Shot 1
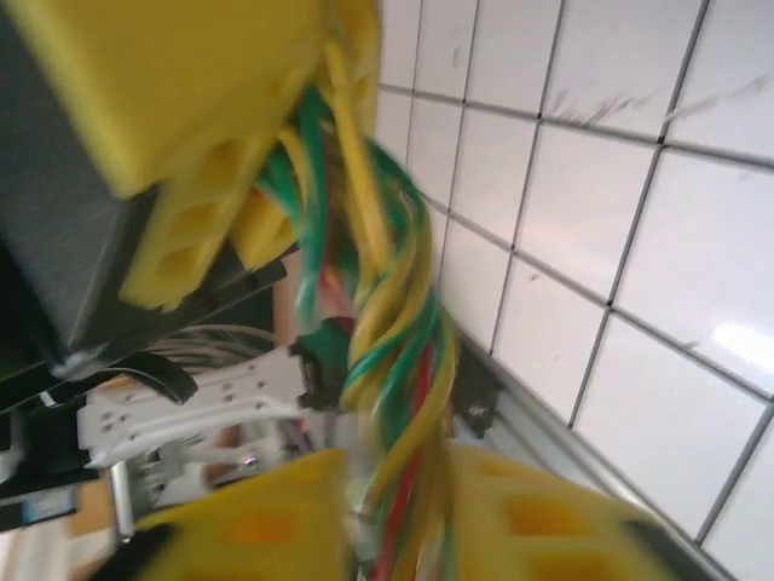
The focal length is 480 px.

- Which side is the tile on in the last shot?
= right
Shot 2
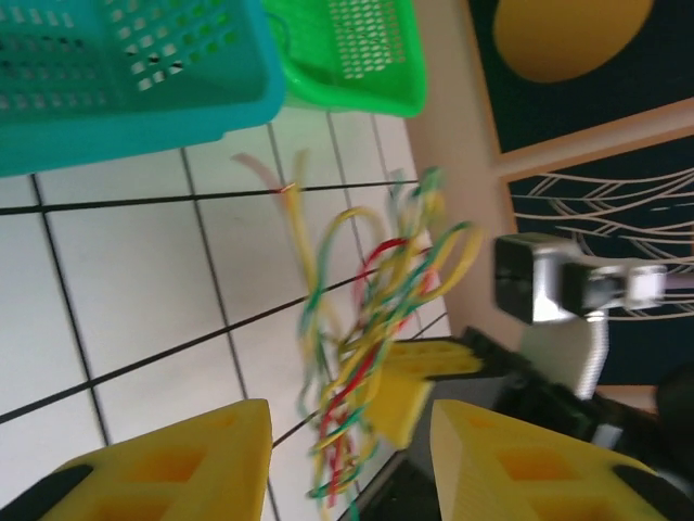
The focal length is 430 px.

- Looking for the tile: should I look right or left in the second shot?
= left
